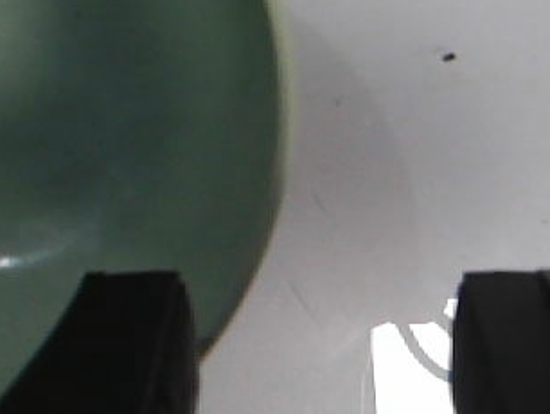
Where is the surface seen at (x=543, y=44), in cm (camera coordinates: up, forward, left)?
(3.8, 20.6, -6.4)

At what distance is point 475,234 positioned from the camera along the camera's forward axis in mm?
211

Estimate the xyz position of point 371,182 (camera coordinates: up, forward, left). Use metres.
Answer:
(0.006, 0.210, -0.023)

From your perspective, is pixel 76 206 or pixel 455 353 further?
pixel 76 206

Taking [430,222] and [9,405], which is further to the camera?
[430,222]

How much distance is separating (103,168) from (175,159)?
0.017m

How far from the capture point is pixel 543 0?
20.5 cm

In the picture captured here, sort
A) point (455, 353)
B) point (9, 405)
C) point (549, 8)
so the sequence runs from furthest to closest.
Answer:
point (549, 8) > point (455, 353) > point (9, 405)

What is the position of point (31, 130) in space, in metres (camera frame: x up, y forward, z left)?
(0.018, 0.208, 0.057)

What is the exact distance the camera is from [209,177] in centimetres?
20.7

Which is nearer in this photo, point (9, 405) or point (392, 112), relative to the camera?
point (9, 405)

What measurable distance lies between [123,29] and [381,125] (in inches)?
2.55

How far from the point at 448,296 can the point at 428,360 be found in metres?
0.016

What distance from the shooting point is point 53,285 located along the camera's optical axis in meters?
0.211

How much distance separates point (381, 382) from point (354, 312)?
17 mm

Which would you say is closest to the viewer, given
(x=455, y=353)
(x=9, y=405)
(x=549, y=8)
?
(x=9, y=405)

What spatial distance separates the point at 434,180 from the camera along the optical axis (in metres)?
0.210

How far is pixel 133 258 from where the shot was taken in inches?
8.28

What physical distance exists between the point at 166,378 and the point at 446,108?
0.129 meters

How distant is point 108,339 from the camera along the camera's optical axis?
0.327ft

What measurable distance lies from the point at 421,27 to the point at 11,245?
0.357 feet

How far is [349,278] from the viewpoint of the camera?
212mm

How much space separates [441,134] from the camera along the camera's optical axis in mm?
209
